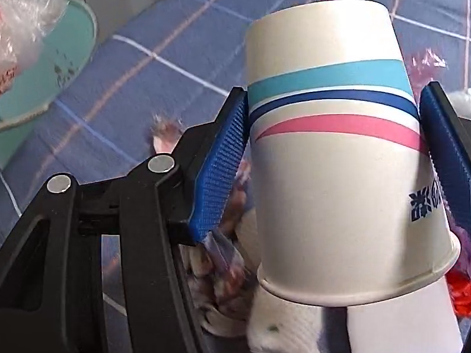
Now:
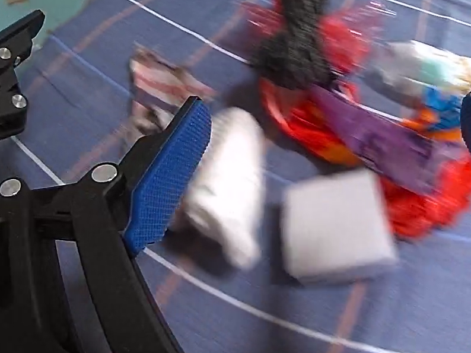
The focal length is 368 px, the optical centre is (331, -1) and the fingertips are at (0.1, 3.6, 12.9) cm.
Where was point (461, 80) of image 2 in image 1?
out of view
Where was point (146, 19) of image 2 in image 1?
[162, 74]
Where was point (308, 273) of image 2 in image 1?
out of view
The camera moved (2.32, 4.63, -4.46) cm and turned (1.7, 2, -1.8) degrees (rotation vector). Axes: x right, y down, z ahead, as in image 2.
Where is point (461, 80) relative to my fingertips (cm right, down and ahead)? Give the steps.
In image 1: out of view, so can't triangulate
Depth ~ 29.4 cm
Right of the camera ~ 11.1 cm
Down from the camera ~ 6.9 cm
Offset = (right, down, depth) - fingertips = (11.1, 6.9, 29.4) - (0.1, 3.6, 12.9) = (11.0, 3.3, 16.5) cm
Is that point where the fingertips would close? no
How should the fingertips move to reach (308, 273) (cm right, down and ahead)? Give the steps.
In image 1: out of view, so can't triangulate
Depth ~ 14.5 cm
Right of the camera ~ -1.1 cm
Down from the camera ~ 13.6 cm
Offset = (right, down, depth) - fingertips = (-1.1, 13.6, 14.5) - (0.1, 3.6, 12.9) = (-1.2, 10.0, 1.6) cm
Is that point where the fingertips would close? no
